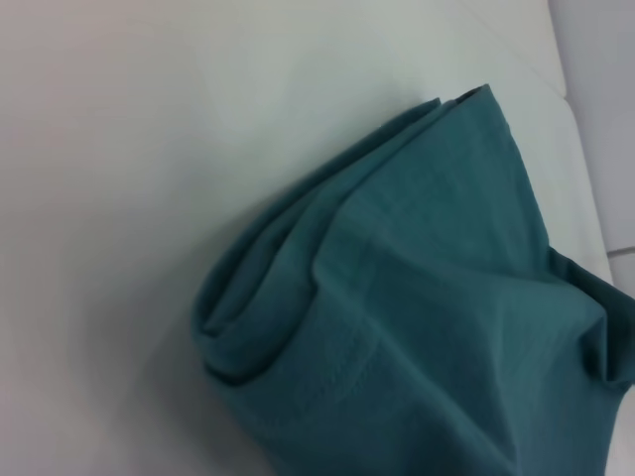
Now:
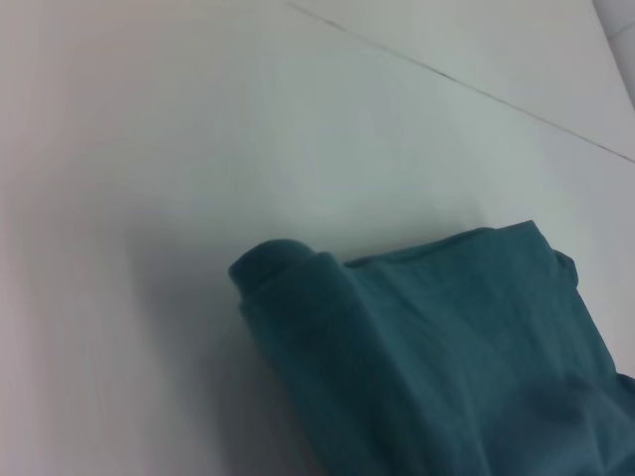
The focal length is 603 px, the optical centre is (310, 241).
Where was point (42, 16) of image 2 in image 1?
out of view
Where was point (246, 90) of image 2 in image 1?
out of view
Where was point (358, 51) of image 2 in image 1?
out of view
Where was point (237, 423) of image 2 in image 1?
out of view
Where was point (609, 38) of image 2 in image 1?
out of view
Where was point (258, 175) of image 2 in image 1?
out of view
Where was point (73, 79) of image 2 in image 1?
out of view
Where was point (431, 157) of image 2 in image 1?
out of view
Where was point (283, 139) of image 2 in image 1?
out of view
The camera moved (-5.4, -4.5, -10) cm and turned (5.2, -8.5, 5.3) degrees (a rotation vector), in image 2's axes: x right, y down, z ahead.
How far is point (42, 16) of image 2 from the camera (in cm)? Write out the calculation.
In image 1: out of view, so can't triangulate
Depth by eye ≈ 23.0 cm
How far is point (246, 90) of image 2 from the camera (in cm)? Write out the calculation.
In image 1: out of view, so can't triangulate
Depth by eye ≈ 29.2 cm
